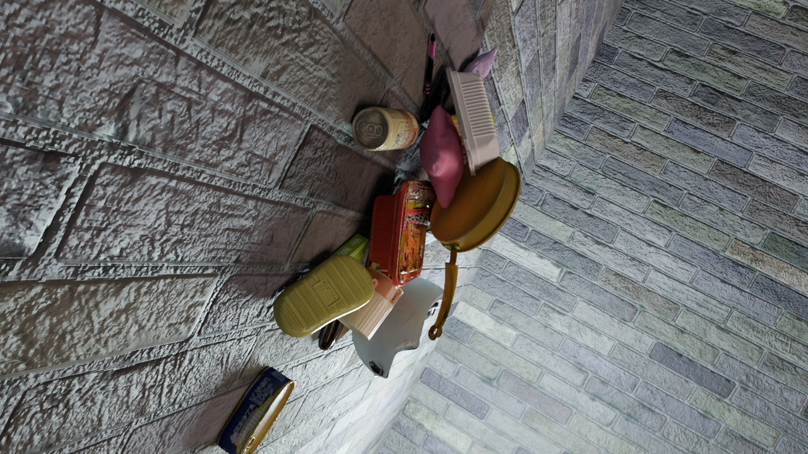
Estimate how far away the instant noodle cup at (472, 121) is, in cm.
101.5
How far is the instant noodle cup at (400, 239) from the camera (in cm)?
104.0
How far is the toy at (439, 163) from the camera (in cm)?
105.0
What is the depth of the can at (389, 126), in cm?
81.1
